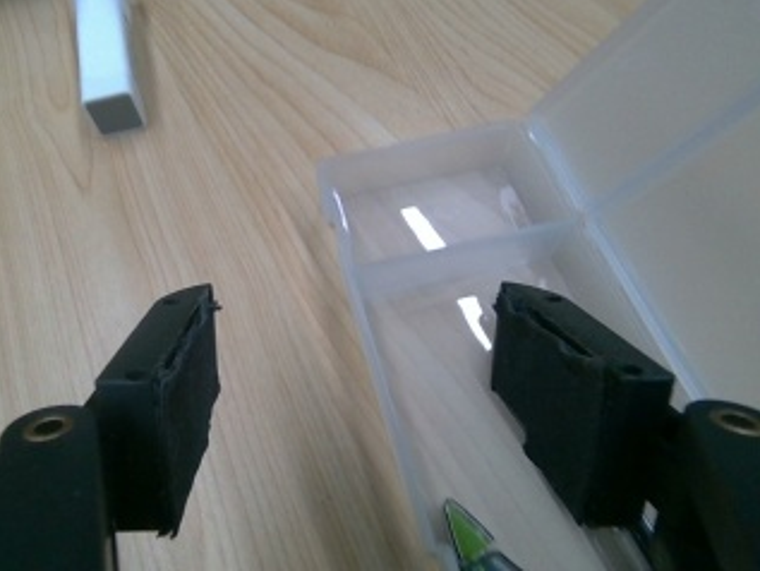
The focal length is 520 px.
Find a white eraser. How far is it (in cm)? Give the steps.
Pixel: (109, 89)
Edges: (79, 66), (131, 59)
Size in the image = √((131 − 79)² + (66 − 59)²) = 52 px
Actual size ≈ 2.0 cm
Distance = focal length × actual size ÷ size in the image = 520 × 2.0 ÷ 52 = 20.0 cm
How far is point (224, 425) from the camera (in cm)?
15.0
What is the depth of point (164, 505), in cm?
7.1
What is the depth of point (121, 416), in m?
0.067
